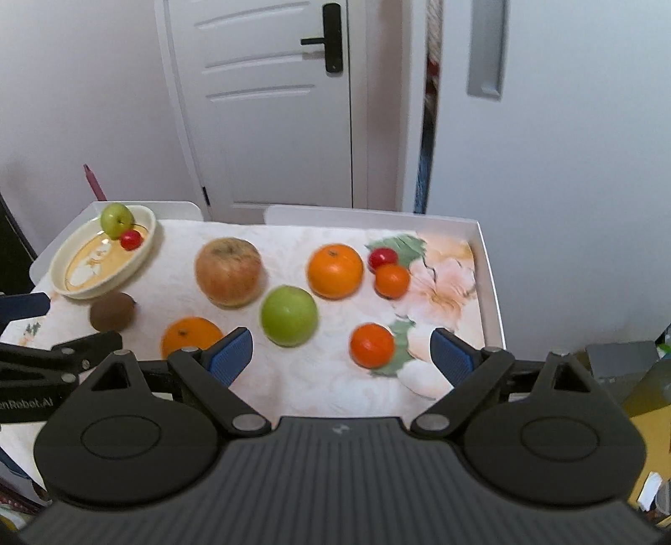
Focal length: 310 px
Query: Which is nearer to us in this shot, the white door at x=269, y=105 or the large russet apple at x=229, y=271?
Result: The large russet apple
Query: Looking at this photo, what's the depth of the green apple at x=288, y=315 (cm)? A rough figure will do.
Result: Roughly 27 cm
Query: Could you figure out which of the table at x=489, y=268 and the point at x=165, y=377 is farther away?
Result: The table at x=489, y=268
Query: If I'm looking through this camera, how far away is the kiwi at x=112, y=311 (cm)? A rough figure will do.
Result: Roughly 28 cm
Query: Tell me how far into the scene the red tomato at x=382, y=257 sits, measured from the camera. (in cm) A rough figure will do.
Result: Roughly 34 cm
Query: Along the viewing direction, how far away is the point at x=417, y=293 (cm)? A rough figure will do.
Result: Roughly 33 cm
Query: what is distance of the point at x=263, y=346 to the camera
(in cm) A rough figure will do.
Result: Roughly 29 cm
Query: What's the z-distance of the point at x=562, y=110 from the camera (cm)? A rough figure will do.
Result: Roughly 30 cm
